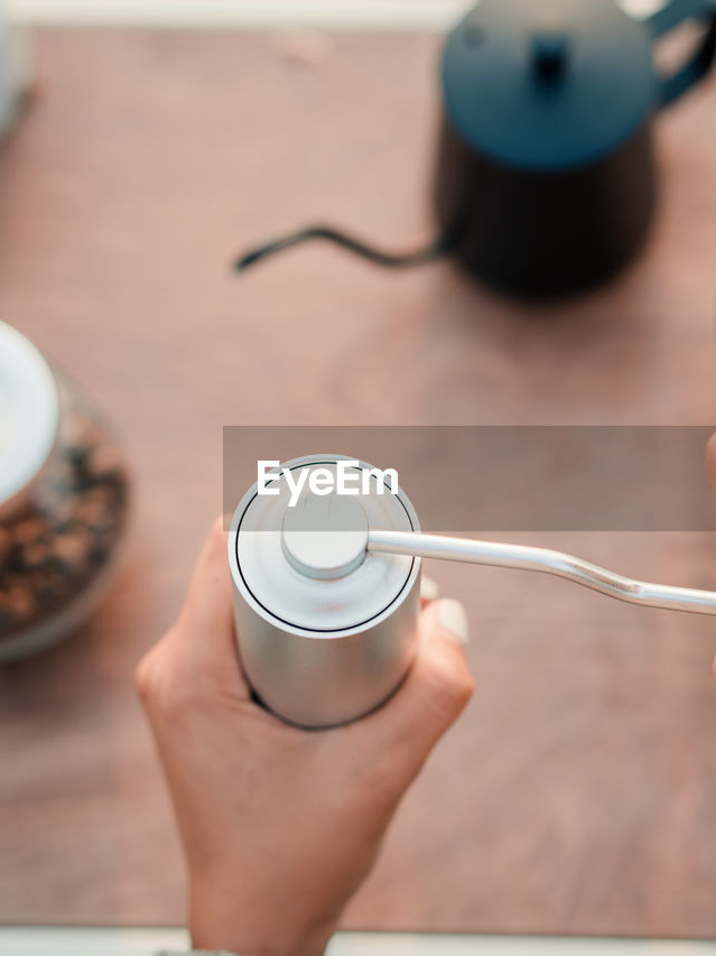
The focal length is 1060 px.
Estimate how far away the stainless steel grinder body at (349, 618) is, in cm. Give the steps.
Edges: (324, 454), (324, 728)
Actual span: about 8.8 cm
Span in pixels = 728 - 454 = 274 px
Depth = focal length * actual span / span in pixels = 1060 * 8.8 / 274 = 34.0 cm
